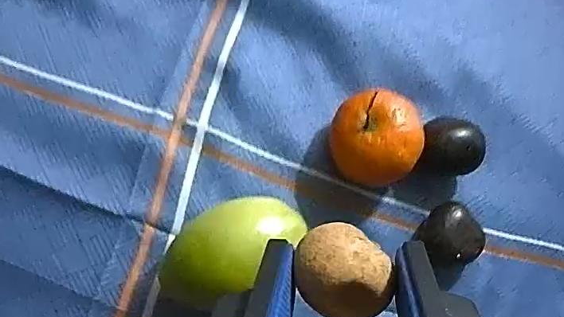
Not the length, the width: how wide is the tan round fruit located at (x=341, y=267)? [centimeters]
2.7
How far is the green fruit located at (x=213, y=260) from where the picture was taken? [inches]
5.9
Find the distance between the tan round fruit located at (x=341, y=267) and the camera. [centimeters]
11.2
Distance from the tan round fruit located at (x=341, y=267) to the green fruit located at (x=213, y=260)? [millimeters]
55
